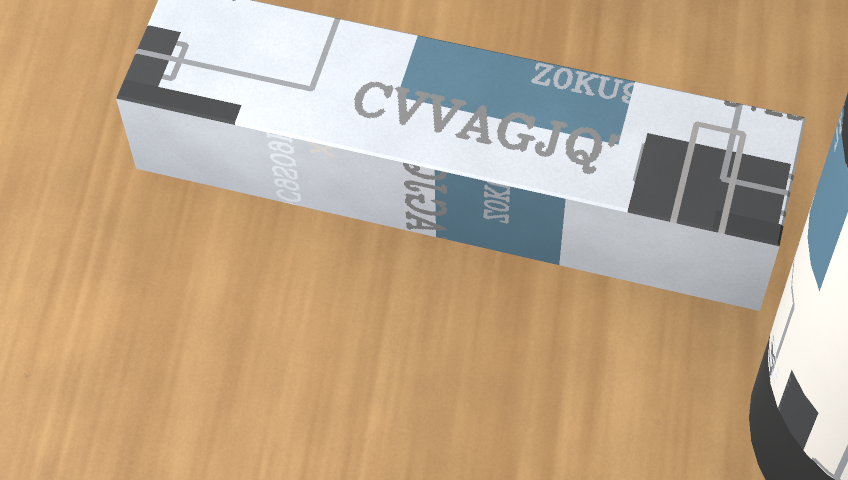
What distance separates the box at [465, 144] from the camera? Around 55.0 cm.
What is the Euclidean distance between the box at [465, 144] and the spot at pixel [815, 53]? Around 14.1 cm.
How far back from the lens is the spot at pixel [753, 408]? Around 54.1 cm.
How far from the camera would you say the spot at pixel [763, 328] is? Around 56.4 cm.
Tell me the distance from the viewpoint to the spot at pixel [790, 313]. Around 48.0 cm.
